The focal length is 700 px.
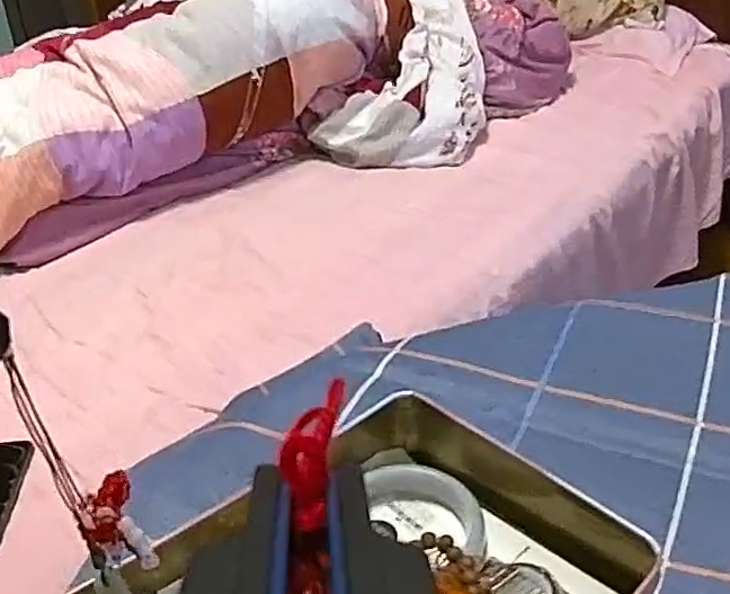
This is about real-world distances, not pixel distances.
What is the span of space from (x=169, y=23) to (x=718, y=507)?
95.0cm

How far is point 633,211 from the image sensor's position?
1014 mm

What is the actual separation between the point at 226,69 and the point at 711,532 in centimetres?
87.2

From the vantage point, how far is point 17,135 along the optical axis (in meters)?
0.847

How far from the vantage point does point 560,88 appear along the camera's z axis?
49.92 inches

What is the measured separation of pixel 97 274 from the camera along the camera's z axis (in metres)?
0.845

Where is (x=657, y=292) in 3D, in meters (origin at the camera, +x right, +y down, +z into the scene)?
(0.194, -0.004, 0.429)

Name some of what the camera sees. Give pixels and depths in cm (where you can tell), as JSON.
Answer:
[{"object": "red-corded charm necklace", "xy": [108, 523]}, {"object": "open metal tin", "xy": [557, 501], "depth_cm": 27.1}]

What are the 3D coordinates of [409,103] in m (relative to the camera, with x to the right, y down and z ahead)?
(0.072, -0.300, 1.045)

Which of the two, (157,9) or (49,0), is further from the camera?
(49,0)

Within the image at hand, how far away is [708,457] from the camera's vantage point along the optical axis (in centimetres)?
31.4

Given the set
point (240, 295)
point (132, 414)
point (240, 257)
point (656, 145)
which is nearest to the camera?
point (132, 414)

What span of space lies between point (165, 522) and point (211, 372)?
34.7 cm

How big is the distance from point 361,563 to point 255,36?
3.186ft

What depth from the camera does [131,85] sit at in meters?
0.917

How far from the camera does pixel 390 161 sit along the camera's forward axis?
3.380 feet

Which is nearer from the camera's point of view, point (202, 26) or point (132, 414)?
point (132, 414)

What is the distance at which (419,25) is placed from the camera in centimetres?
114.1
